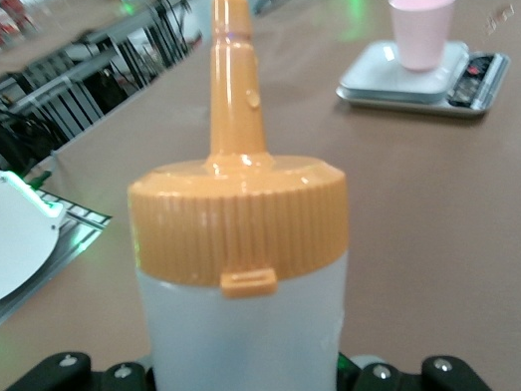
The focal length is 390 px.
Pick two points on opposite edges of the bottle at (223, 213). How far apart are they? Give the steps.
True size ~ 5.0 cm
Edges: (130, 213), (347, 213)
Size in pixels = 347 - 130 = 217 px
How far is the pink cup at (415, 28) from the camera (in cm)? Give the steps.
True size ~ 6.7 cm
Edges: (393, 33), (449, 23)
Size in pixels = sqrt((449 - 393)**2 + (33 - 23)**2) = 57 px
Depth = focal length * true size / size in pixels = 390 * 6.7 / 57 = 45.8 cm
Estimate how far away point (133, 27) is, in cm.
136.8
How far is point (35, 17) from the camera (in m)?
1.69
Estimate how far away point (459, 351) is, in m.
0.28
